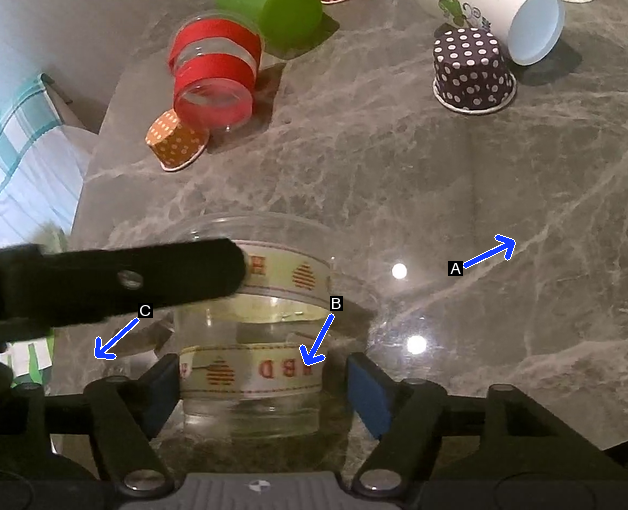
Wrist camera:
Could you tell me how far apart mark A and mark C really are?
24.1 centimeters
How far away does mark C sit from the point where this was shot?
22.4 centimeters
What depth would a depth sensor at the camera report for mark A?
15.2 centimeters
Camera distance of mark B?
12.0 centimeters
